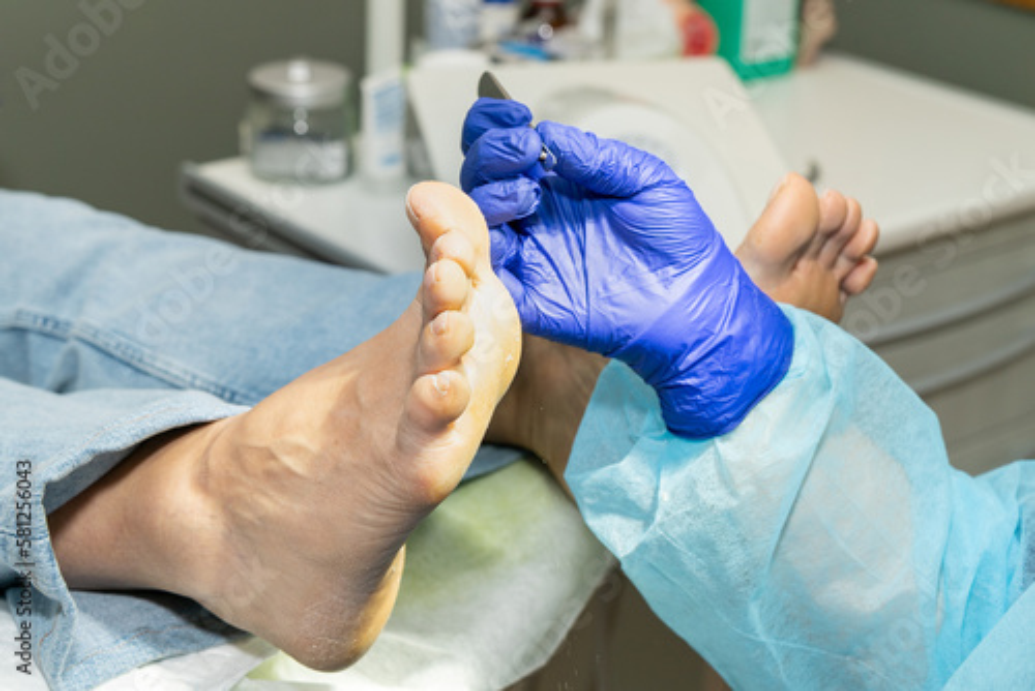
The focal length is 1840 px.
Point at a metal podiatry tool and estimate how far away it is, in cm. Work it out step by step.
Location: (501, 94)
Opposite edges: (483, 73), (551, 168)
Size in pixels = √((551 - 483)² + (168 - 73)²) = 117 px
Real size ≈ 5.3 cm
Depth = focal length · real size / size in pixels = 1840 · 5.3 / 117 = 83.4 cm
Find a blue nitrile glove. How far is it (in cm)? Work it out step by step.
Location: (624, 265)
Opposite edges: (470, 116), (760, 398)
Size in pixels = √((760 - 470)² + (398 - 116)²) = 405 px
Real size ≈ 17.8 cm
Depth = focal length · real size / size in pixels = 1840 · 17.8 / 405 = 80.9 cm
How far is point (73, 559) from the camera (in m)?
0.82
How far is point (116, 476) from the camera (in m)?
0.82
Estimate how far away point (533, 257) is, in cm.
81.4
